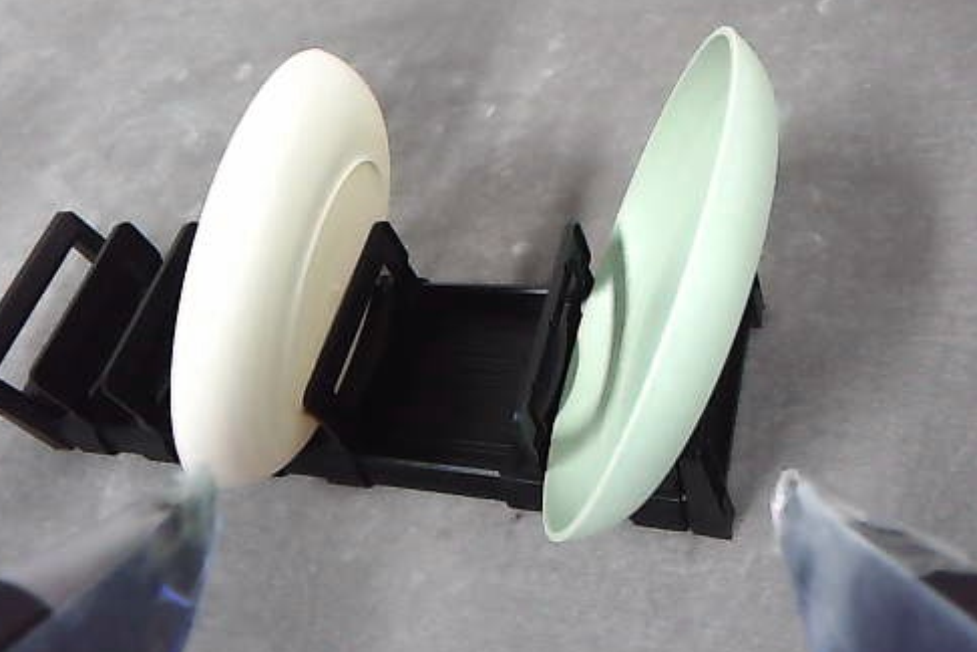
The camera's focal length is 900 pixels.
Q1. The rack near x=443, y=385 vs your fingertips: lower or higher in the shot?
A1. higher

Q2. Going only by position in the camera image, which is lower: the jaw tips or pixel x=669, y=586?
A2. pixel x=669, y=586

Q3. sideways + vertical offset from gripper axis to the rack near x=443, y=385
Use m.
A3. 0.029 m to the left, 0.127 m down

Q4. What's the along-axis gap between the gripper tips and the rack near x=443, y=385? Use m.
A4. 0.310 m

